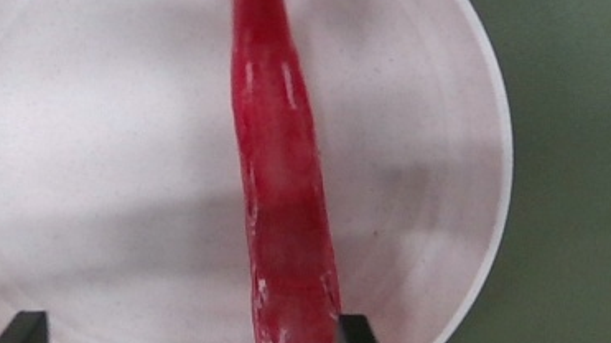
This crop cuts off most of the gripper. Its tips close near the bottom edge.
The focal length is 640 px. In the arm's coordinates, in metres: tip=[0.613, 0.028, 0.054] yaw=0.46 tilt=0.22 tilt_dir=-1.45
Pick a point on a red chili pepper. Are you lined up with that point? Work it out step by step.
Red chili pepper: at (287, 226)
Spot straight below the gripper: (213, 231)
Error right in the picture ≈ 0.025 m
Error up in the picture ≈ 0.016 m
Picture right, in the arm's axes = (cos(yaw), sin(yaw)) = (cos(0.46), sin(0.46)) = (0.896, 0.444)
Picture up, in the arm's axes = (-sin(yaw), cos(yaw)) = (-0.444, 0.896)
Move = error right × picture right + error up × picture up = 0.025 × (0.896, 0.444) + 0.016 × (-0.444, 0.896) = (0.015, 0.025) m
Goal = tip + move = (0.613, 0.028) + (0.015, 0.025) = (0.628, 0.053) m
Distance to move = √(0.015² + 0.025²) = 0.029 m
Lined up (within 0.02 m)? 0.029 ≥ 0.02, so no
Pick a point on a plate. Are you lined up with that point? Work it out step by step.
Plate: at (50, 157)
Spot straight below the gripper: (213, 231)
Error right in the picture ≈ -0.055 m
Error up in the picture ≈ 0.026 m
Picture right, in the arm's axes = (cos(yaw), sin(yaw)) = (cos(0.46), sin(0.46)) = (0.896, 0.444)
Picture up, in the arm's axes = (-sin(yaw), cos(yaw)) = (-0.444, 0.896)
Move = error right × picture right + error up × picture up = -0.055 × (0.896, 0.444) + 0.026 × (-0.444, 0.896) = (-0.061, -0.001) m
Goal = tip + move = (0.613, 0.028) + (-0.061, -0.001) = (0.552, 0.027) m
Distance to move = √((-0.061)² + (-0.001)²) = 0.061 m
Lined up (within 0.02 m)? 0.061 ≥ 0.02, so no
